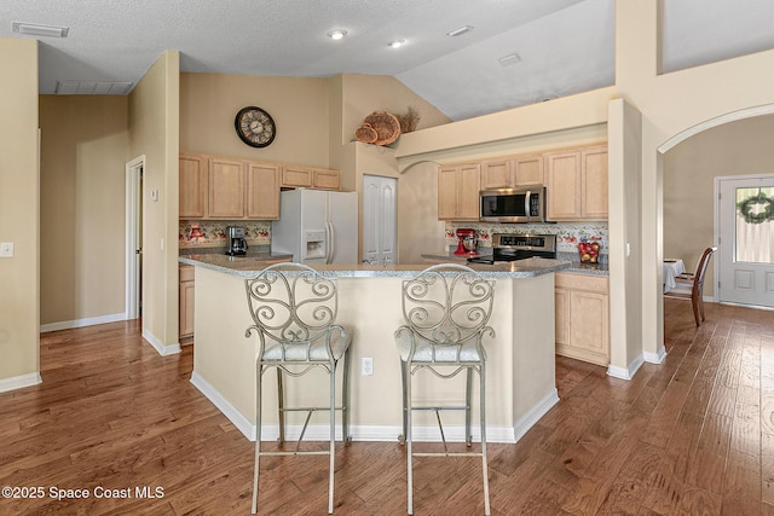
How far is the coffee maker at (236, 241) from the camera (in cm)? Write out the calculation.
Opposite edges: (236, 226), (236, 256)
Actual size ≈ 35.8 cm
Size in the image = 256 - 226 = 30 px
Focal length ≈ 420 px
Depth = focal length × actual size / size in the image = 420 × 35.8 / 30 = 501.2 cm
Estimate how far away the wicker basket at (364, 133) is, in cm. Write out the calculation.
Opposite edges: (354, 135), (378, 135)
Actual size ≈ 31.7 cm
Size in the image = 378 - 354 = 24 px
Depth = focal length × actual size / size in the image = 420 × 31.7 / 24 = 554.8 cm
